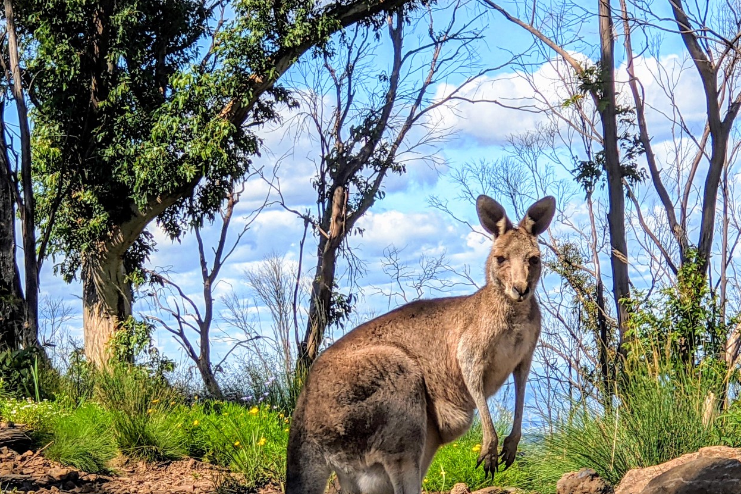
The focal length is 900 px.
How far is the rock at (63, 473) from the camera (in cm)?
919.5
